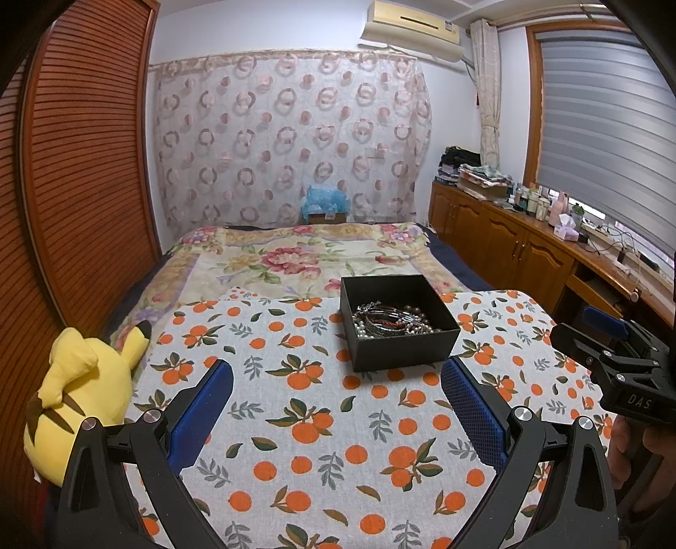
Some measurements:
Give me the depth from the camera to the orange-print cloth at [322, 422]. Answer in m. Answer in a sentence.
The estimated depth of the orange-print cloth at [322, 422] from the camera is 0.24 meters.

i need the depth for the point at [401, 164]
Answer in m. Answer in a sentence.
In this image, the depth of the point at [401, 164] is roughly 1.99 meters.

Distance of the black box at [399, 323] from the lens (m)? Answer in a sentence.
The distance from the camera to the black box at [399, 323] is 0.35 meters.

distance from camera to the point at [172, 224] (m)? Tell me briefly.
The point at [172, 224] sits 1.90 meters from the camera.

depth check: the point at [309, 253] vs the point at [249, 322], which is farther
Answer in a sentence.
Looking at the point at [309, 253] and the point at [249, 322], the one further back is the point at [309, 253].

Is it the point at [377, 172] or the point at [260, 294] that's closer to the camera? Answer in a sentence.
Checking the point at [377, 172] against the point at [260, 294], the one with less depth is the point at [260, 294].

